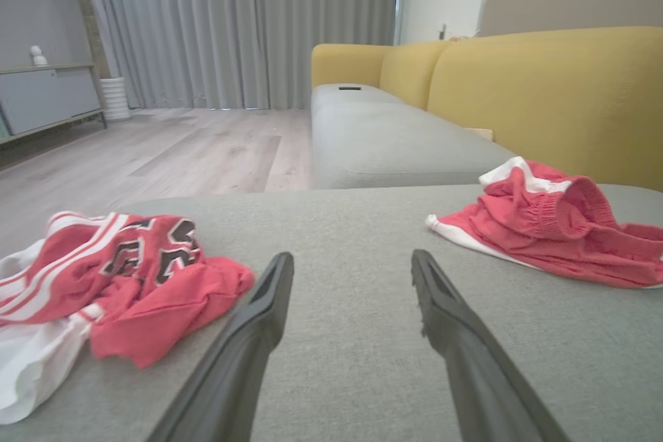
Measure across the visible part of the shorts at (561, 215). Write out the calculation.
Actual size: about 10.0 cm
Endpoints: (545, 271), (574, 176)
Apparent size = sqrt((574 - 545)^2 + (271 - 176)^2) = 99 px
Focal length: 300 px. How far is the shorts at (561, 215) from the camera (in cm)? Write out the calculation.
Depth = focal length * actual size / apparent size = 300 * 10.0 / 99 = 30.3 cm
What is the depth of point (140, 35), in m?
3.078
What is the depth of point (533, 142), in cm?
86.7
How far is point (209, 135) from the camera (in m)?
2.340
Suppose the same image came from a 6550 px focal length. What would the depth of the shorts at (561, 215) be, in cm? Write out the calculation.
Depth = focal length * actual size / apparent size = 6550 * 10.0 / 99 = 661.6 cm
